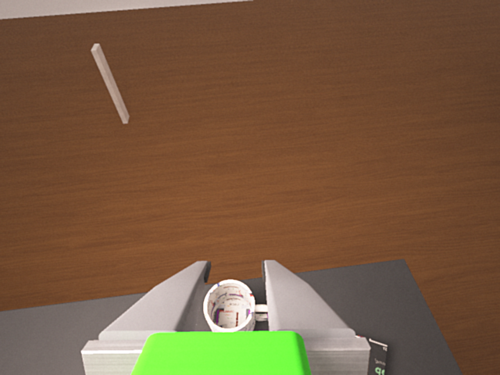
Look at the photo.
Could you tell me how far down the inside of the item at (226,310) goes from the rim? About 7cm
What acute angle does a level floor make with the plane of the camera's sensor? About 40 degrees
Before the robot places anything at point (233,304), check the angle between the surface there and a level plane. About 0 degrees
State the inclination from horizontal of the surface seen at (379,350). About 15 degrees
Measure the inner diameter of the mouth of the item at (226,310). About 7cm
